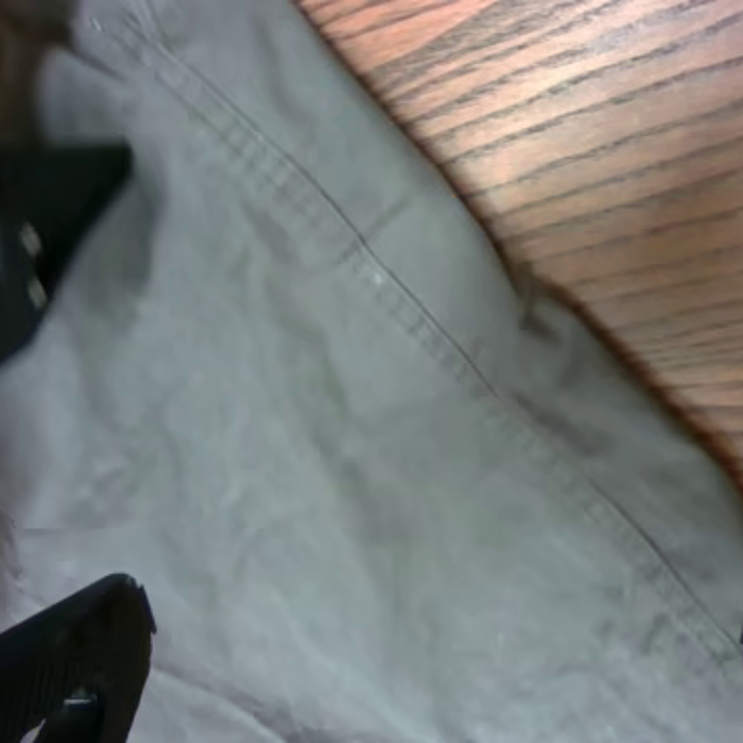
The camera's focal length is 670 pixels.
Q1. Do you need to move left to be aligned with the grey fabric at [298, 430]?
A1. yes

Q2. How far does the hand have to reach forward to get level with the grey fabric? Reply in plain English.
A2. Looks like 16.0 centimeters.

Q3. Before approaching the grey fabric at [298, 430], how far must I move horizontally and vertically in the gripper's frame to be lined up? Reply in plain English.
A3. The gripper should go 6.0 centimeters left and 6.2 centimeters down.

